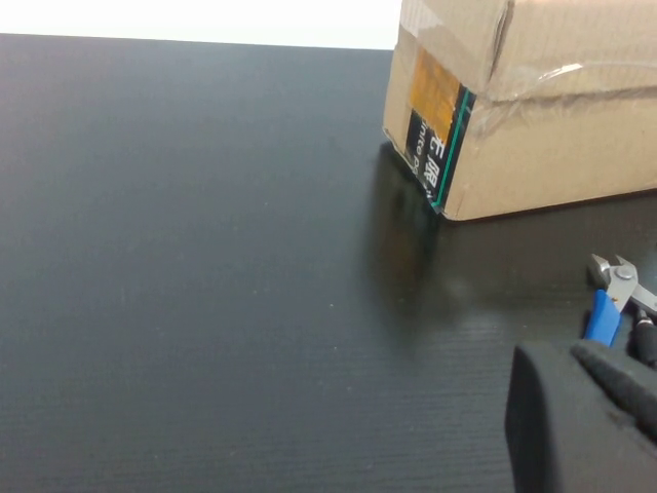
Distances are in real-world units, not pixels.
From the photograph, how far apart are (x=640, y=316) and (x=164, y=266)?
0.836 feet

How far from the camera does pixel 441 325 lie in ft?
1.04

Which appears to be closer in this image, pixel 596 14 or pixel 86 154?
pixel 596 14

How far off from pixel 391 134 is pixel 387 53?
0.17 metres

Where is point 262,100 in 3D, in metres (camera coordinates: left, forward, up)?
(0.050, 0.500, 0.125)

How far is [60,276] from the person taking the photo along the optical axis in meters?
0.33

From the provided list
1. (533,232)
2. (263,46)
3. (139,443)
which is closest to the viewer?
(139,443)

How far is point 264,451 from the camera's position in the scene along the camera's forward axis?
26.0cm

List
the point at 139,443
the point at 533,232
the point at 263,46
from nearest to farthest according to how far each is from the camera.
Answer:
the point at 139,443 < the point at 533,232 < the point at 263,46

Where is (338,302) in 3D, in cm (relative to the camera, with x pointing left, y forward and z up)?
(-0.7, 32.8, -2.5)

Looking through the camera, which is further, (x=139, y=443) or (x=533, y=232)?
(x=533, y=232)

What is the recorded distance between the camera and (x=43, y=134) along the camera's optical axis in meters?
0.45

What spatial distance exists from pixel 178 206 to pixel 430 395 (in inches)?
7.72

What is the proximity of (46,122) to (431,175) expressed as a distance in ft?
0.93

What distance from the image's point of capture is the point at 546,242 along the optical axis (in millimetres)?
371

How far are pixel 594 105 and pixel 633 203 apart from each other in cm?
9.5

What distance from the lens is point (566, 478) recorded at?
68mm

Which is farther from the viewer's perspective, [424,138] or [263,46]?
[263,46]

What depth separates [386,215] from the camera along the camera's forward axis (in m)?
0.39

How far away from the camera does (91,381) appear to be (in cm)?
28.3

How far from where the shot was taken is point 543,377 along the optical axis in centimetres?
9.5

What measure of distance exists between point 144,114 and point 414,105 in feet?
0.69

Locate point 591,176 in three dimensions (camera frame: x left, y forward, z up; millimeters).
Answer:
(-164, 383, 48)
